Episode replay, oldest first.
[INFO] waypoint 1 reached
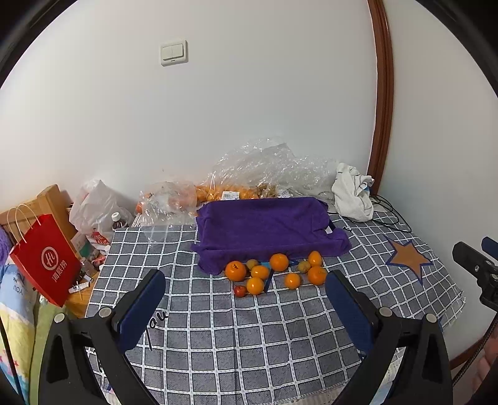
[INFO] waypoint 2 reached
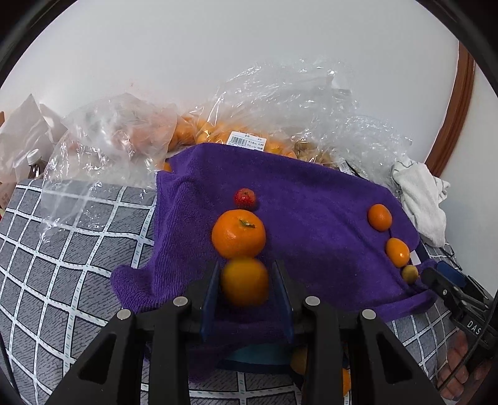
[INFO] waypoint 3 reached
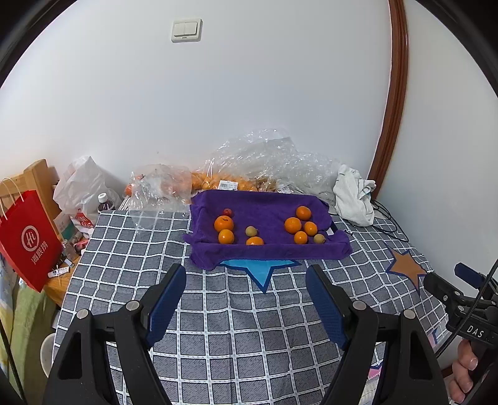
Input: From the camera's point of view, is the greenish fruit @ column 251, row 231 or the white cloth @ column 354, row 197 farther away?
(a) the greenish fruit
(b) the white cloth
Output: b
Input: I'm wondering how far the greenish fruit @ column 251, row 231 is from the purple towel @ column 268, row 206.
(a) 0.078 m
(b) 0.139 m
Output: b
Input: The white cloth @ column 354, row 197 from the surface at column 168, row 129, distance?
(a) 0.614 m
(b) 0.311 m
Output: a
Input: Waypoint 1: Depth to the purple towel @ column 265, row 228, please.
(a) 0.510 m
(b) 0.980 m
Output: a
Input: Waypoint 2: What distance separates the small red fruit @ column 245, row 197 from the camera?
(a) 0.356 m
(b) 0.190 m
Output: b
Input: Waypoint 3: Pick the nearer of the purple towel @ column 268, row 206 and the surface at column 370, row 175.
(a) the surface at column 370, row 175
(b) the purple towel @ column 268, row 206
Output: b
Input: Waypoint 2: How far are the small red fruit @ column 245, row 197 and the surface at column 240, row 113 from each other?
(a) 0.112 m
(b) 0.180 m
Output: b
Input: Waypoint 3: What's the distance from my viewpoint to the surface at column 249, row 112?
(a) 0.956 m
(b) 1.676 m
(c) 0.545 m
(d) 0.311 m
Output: c
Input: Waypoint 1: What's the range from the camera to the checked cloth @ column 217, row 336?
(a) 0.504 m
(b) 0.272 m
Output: b
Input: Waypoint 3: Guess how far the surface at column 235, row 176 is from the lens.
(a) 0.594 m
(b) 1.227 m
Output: a
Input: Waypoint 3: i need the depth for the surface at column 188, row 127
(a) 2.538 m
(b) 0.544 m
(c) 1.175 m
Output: b
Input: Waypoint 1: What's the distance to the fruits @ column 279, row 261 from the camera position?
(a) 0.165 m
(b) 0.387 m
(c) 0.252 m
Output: b
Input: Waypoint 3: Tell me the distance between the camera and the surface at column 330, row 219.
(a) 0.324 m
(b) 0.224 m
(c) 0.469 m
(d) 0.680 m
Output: c
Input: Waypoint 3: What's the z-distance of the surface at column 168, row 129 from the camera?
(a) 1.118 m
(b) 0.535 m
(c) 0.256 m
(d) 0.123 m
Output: b
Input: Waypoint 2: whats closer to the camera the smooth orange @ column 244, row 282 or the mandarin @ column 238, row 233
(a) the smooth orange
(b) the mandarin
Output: a
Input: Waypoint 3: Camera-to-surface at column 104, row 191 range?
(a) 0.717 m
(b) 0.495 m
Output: b
